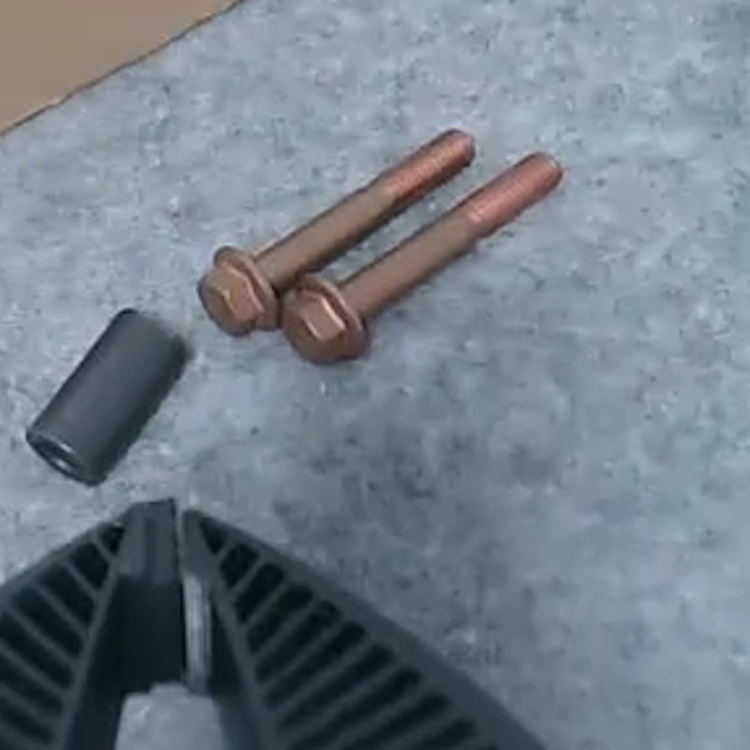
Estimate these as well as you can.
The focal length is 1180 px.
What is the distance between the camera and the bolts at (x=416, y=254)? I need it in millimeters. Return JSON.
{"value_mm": 254}
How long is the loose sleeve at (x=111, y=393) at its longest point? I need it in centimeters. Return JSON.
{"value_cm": 3.7}
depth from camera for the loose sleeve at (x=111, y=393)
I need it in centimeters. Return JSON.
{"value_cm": 23.5}
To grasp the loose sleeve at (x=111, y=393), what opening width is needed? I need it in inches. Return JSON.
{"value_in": 0.7}
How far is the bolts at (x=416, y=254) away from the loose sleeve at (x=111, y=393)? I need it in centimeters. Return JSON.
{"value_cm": 7.2}
